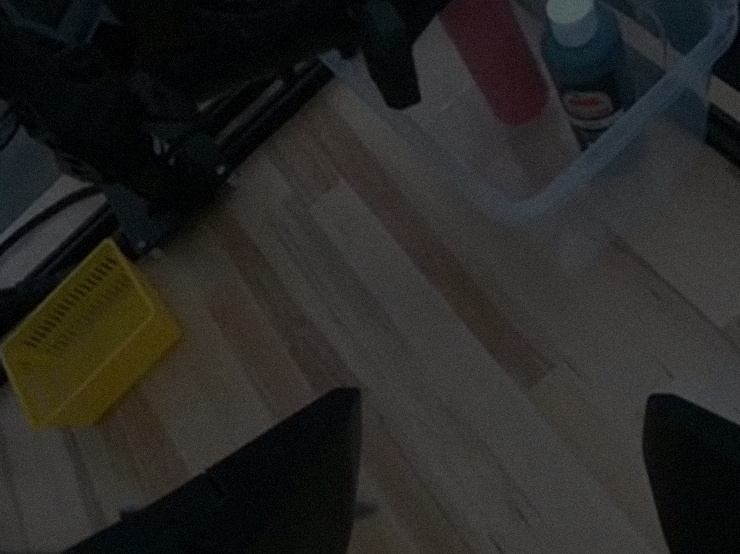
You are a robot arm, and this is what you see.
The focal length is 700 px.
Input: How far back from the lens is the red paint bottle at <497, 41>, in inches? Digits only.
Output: 19.1
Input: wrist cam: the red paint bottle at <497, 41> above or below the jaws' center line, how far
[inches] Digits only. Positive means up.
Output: 2.1
